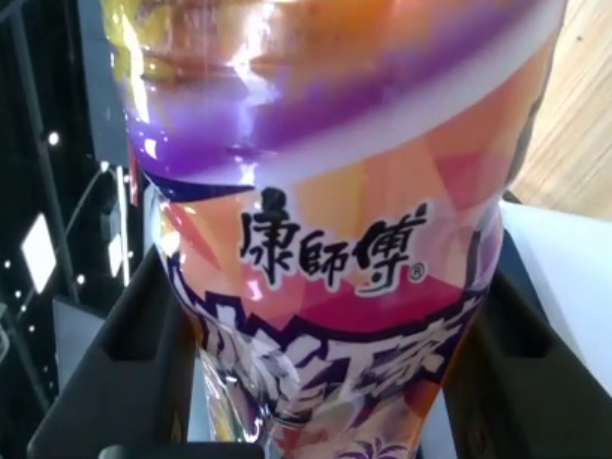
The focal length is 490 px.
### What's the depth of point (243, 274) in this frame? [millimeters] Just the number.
69

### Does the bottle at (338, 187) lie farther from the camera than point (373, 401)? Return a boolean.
false

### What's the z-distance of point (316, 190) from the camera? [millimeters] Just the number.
61

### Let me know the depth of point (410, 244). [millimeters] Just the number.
68

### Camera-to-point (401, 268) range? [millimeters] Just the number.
69

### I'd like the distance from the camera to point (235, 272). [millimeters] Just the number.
69

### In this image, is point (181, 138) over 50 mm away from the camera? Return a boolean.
true

